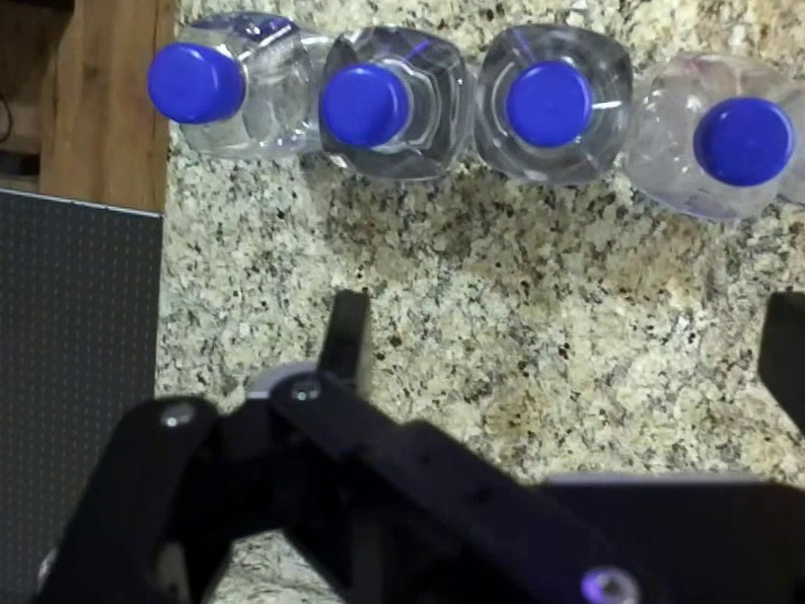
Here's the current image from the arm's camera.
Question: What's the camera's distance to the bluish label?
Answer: 30.7 centimetres

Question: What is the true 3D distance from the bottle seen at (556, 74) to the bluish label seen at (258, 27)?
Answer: 13.6 centimetres

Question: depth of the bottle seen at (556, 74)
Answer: 24.5 centimetres

